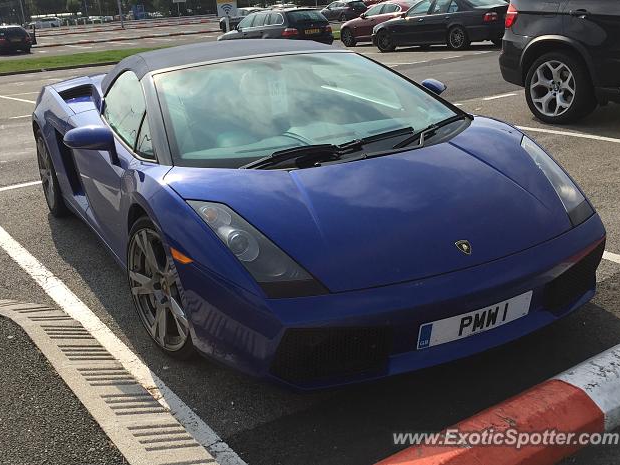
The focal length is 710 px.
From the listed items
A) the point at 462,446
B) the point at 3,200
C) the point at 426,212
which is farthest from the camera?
the point at 3,200

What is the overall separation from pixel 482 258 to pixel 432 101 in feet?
5.03

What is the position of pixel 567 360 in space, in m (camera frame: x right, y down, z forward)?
(1.07, 0.53, 2.92)

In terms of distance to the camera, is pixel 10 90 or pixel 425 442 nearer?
pixel 425 442

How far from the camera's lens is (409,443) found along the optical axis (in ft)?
8.18

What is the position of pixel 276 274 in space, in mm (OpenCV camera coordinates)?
(-118, 148, 2489)

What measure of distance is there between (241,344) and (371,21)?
21.4m

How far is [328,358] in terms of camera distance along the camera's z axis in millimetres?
2470

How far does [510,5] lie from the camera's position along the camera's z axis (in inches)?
306

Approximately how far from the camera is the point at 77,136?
358cm

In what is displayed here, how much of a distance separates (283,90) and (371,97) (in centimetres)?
48

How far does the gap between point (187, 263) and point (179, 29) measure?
4795 cm

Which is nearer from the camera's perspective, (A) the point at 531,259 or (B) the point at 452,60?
(A) the point at 531,259

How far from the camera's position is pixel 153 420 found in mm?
2686

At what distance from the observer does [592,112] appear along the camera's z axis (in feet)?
25.5

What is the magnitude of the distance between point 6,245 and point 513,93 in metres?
7.20

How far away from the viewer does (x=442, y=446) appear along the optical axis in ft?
7.50

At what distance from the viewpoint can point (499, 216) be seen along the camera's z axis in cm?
274

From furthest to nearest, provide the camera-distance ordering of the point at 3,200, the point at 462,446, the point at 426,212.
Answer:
the point at 3,200 → the point at 426,212 → the point at 462,446

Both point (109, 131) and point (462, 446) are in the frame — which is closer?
point (462, 446)

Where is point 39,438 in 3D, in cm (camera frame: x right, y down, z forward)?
(-99, 75, 259)

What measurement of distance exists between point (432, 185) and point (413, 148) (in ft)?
1.28

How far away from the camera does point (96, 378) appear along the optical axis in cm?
297
